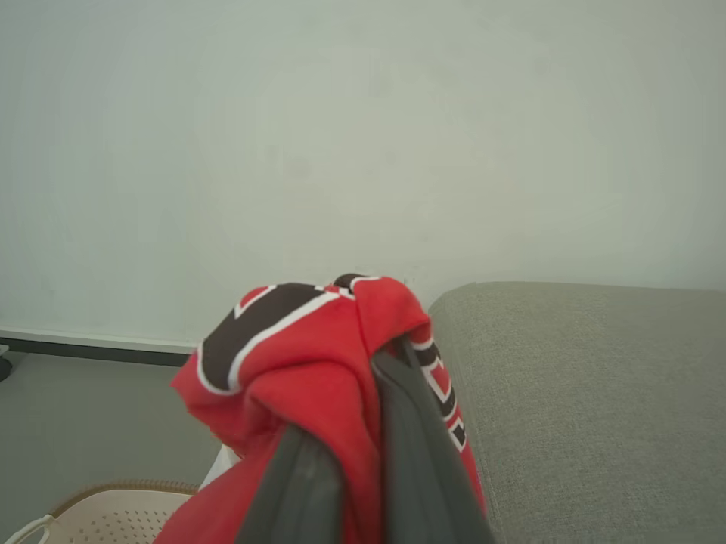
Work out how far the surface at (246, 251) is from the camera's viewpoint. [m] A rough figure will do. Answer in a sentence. The camera is 0.70 m from the surface at (246, 251).
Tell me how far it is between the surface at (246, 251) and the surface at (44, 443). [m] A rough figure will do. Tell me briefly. Close to 0.51 m.
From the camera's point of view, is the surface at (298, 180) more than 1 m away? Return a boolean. False
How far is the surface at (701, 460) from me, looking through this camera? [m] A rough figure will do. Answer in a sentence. I'd say 0.24 m.
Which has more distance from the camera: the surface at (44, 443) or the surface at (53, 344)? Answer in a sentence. The surface at (53, 344) lies farther out.
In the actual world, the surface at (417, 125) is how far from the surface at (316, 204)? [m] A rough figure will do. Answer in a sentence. That's roughly 0.21 m.
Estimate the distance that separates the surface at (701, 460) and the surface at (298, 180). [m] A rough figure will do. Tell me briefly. About 0.61 m apart.
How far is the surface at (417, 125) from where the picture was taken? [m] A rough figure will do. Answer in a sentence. That's 0.58 m.
